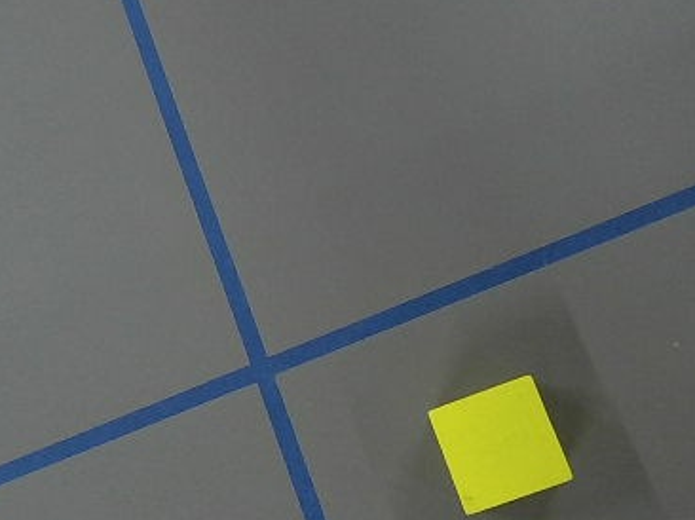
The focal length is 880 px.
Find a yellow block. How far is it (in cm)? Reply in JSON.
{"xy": [496, 435], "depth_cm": 39.9}
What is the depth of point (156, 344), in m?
0.486
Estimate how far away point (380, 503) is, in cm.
45.0
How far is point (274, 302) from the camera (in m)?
0.480
